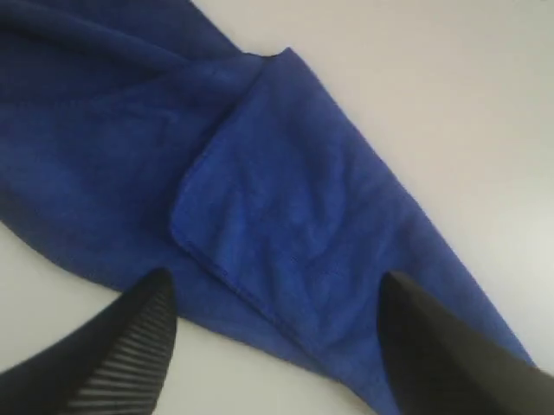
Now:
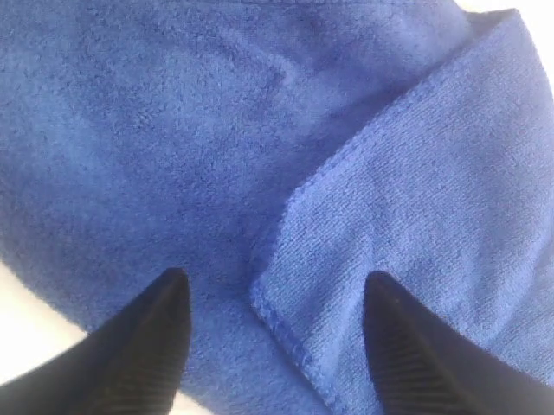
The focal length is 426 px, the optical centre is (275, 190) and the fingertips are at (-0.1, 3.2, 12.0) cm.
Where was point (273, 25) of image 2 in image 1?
[157, 95]
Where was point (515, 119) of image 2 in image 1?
[299, 105]
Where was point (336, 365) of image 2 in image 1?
[237, 268]
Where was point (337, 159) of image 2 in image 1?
[206, 154]
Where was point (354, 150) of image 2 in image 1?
[217, 146]
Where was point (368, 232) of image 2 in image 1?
[238, 189]
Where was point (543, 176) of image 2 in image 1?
[327, 130]
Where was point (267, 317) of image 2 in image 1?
[190, 251]
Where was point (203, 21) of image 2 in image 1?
[119, 104]
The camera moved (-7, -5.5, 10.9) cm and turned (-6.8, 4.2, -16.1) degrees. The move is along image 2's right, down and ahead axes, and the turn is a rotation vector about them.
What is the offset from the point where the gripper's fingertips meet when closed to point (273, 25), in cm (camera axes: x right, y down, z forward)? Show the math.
Same point in image 1: (157, 95)
Lens distortion: small
Without the rotation = (157, 95) rotated by (6.8, -4.2, 16.1) degrees = (158, 2)
Disparity in x = 158 - 273 = -115 px
Pixels from centre = 158 - 275 = -117 px
Depth = (focal length * move right - pixels from centre * move ahead) / disparity = (426 * (-7) - (-117) * 10.9) / (-115) = (-2982 - (-1275.3)) / (-115) = -1706.7 / (-115) = 14.8 cm
Right of the camera = (x - centre x) * depth / focal length = (273 - 275) * 14.8 / 426 = -0.1 cm
Down from the camera = (y - centre y) * depth / focal length = (25 - 190) * 14.8 / 426 = -5.7 cm
Offset = (right, down, depth) - fingertips = (-0.1, -5.7, 14.8) - (-0.1, 3.2, 12.0) = (0.0, -8.9, 2.8) cm
Would closing now pinch that exact spot? no
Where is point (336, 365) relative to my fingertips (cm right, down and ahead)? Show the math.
Same point in image 1: (237, 268)
Lens distortion: small
Without the rotation = (237, 268) rotated by (6.8, -4.2, 16.1) degrees = (193, 200)
Disparity in y = 200 - 365 = -165 px
Pixels from centre = 200 - 190 = 10 px
Depth = (focal length * move down - pixels from centre * move ahead) / disparity = (426 * (-5.5) - 10 * 10.9) / (-165) = (-2343 - 109) / (-165) = -2452 / (-165) = 14.9 cm
Right of the camera = (x - centre x) * depth / focal length = (336 - 275) * 14.9 / 426 = 2.1 cm
Down from the camera = (y - centre y) * depth / focal length = (365 - 190) * 14.9 / 426 = 6.1 cm
Offset = (right, down, depth) - fingertips = (2.1, 6.1, 14.9) - (-0.1, 3.2, 12.0) = (2.2, 2.9, 2.9) cm
Would closing now pinch that exact spot? no
